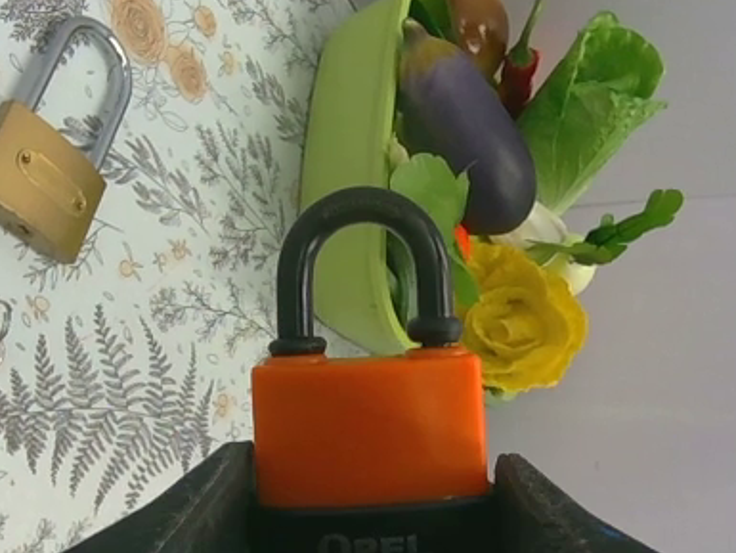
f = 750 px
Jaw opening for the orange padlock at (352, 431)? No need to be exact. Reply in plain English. About 3 centimetres, judging by the image.
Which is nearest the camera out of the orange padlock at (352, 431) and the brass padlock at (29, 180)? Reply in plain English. The closer one is the orange padlock.
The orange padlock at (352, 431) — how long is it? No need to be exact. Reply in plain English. Somewhere around 5 centimetres.
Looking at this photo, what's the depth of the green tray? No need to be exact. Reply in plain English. I'd say 49 centimetres.
